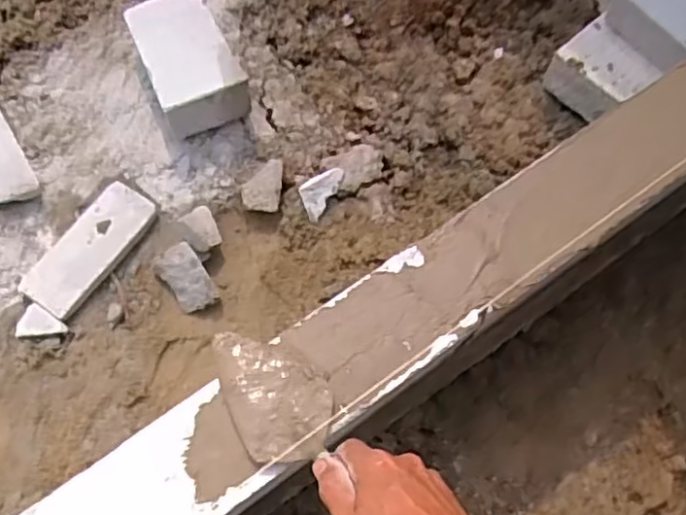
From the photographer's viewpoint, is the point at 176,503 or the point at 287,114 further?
the point at 287,114

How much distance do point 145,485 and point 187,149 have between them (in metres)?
0.483

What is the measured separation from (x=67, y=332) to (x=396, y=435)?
1.389 feet

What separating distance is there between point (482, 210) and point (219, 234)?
1.193ft

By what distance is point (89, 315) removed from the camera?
834 millimetres

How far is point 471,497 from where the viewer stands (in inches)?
35.24

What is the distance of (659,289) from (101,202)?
2.589 feet

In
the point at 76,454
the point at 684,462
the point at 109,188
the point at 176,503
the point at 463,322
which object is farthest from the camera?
the point at 684,462

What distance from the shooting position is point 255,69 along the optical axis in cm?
94.1

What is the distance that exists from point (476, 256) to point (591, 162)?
15.0 centimetres

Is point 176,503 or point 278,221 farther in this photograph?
point 278,221

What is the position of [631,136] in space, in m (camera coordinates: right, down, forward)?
(0.277, -0.117, 0.666)

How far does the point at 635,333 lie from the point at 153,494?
0.729 m

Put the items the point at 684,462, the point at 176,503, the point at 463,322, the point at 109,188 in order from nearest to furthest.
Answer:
the point at 176,503 < the point at 463,322 < the point at 109,188 < the point at 684,462

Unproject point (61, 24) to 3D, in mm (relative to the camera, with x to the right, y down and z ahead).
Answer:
(-434, -360, 1027)

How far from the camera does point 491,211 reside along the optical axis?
0.645 metres

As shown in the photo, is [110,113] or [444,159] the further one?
[444,159]

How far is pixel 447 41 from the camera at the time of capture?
3.697 ft

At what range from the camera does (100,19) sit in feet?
3.364

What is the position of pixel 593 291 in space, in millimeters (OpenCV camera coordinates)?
(337, 45, 930)

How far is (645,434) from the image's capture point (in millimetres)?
956

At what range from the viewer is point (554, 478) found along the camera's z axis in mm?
914

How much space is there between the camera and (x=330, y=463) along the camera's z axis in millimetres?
494
